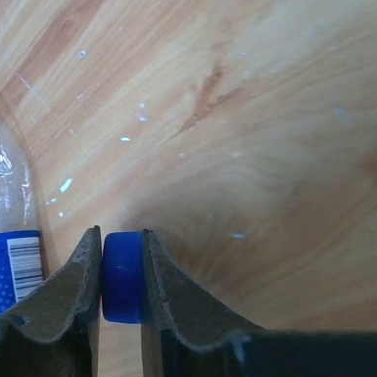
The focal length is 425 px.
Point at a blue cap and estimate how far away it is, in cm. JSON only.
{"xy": [124, 279], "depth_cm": 12.8}
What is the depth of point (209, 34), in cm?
13.2
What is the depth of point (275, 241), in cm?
12.5
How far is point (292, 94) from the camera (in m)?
0.118
